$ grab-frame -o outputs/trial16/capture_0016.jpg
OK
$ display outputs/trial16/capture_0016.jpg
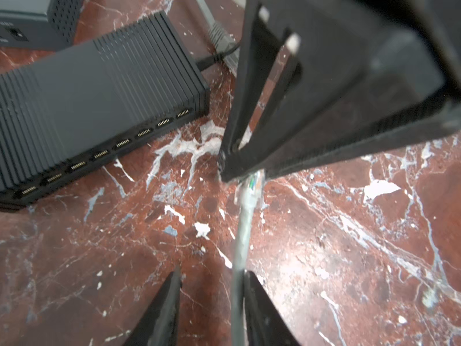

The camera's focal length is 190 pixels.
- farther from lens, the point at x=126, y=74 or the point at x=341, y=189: point at x=341, y=189
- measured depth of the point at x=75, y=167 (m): 0.11
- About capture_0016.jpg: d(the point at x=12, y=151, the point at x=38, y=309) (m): 0.08
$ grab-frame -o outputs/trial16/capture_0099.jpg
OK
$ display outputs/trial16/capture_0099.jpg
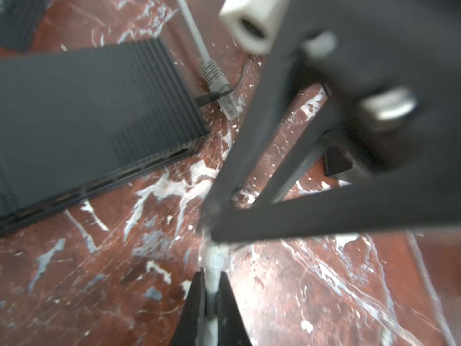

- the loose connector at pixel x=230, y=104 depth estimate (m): 0.14
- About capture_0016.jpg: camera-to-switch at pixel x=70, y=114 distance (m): 0.10
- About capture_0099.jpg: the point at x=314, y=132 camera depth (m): 0.10
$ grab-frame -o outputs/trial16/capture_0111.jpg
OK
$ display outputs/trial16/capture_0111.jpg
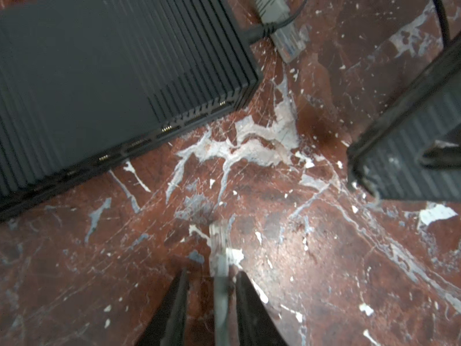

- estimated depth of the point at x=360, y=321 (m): 0.12
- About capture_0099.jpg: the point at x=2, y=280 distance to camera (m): 0.08
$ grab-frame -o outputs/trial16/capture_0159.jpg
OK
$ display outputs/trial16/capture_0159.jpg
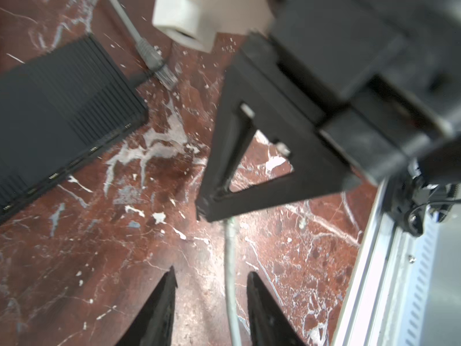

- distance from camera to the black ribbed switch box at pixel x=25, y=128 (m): 0.11
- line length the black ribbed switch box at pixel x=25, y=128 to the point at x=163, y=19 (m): 0.11
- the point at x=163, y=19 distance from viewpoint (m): 0.11
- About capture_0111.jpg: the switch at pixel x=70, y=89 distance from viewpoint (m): 0.07
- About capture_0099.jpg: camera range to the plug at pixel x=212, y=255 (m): 0.08
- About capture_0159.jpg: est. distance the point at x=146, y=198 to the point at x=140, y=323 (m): 0.11
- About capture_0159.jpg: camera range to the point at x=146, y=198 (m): 0.16
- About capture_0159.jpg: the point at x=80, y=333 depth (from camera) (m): 0.12
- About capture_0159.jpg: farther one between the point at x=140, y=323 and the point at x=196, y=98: point at x=196, y=98
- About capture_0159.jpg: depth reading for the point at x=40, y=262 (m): 0.12
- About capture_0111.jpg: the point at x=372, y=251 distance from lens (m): 0.12
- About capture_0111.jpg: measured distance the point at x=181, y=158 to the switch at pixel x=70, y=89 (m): 0.05
